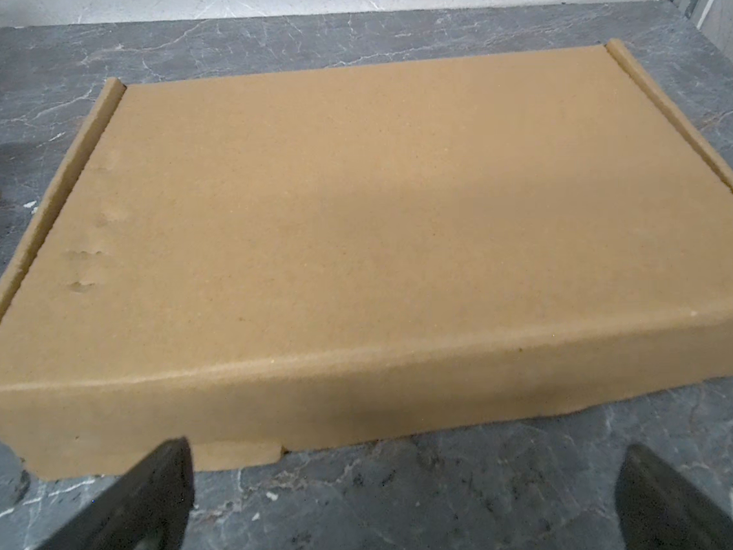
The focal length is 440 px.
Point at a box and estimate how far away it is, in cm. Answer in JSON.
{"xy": [348, 254], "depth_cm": 15.4}
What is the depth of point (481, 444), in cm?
16.5
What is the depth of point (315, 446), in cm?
16.0
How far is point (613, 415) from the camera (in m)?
0.171
